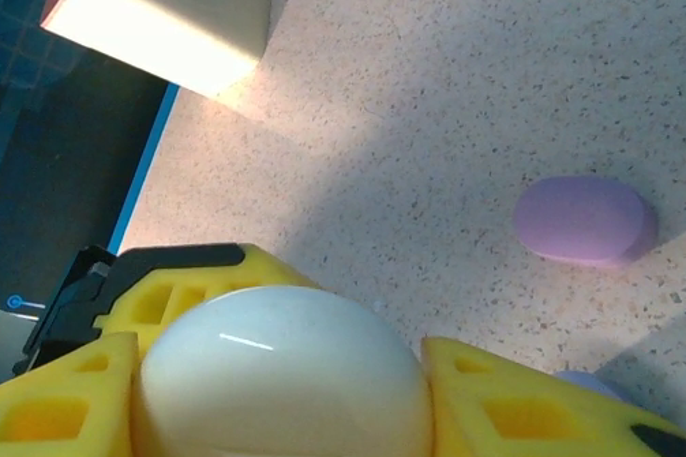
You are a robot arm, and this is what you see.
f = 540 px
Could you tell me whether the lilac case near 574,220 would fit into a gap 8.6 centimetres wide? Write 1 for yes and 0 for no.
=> 1
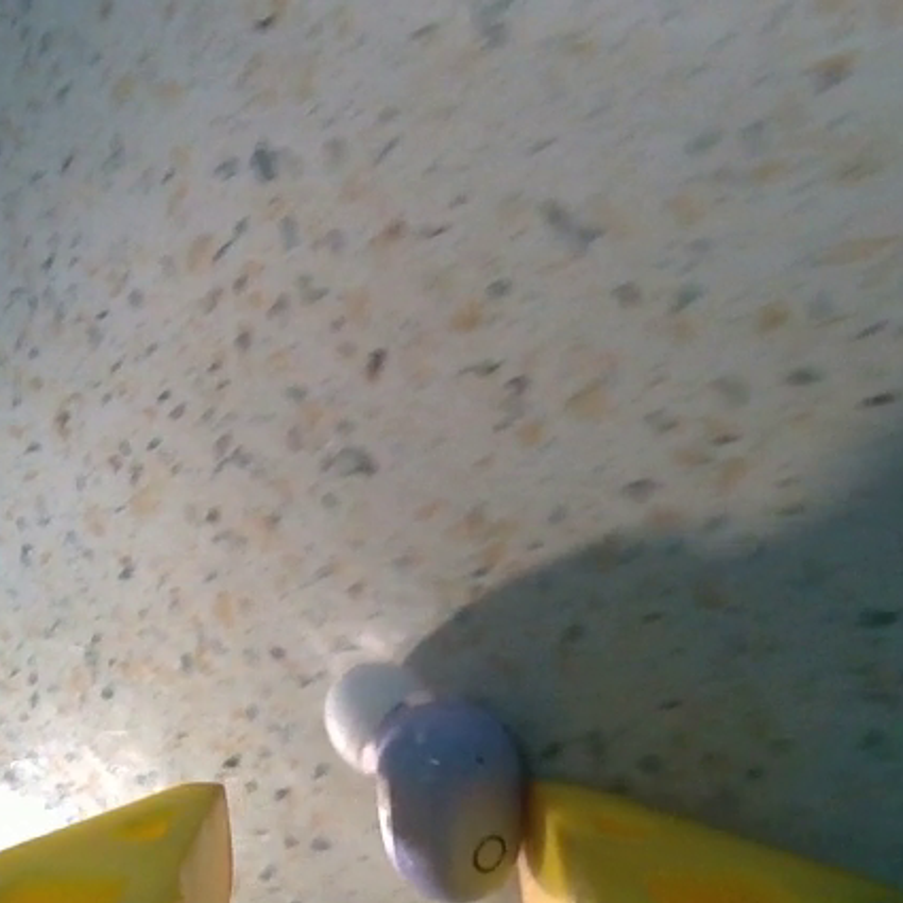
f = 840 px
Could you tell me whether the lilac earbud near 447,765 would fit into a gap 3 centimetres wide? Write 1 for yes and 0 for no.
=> 1
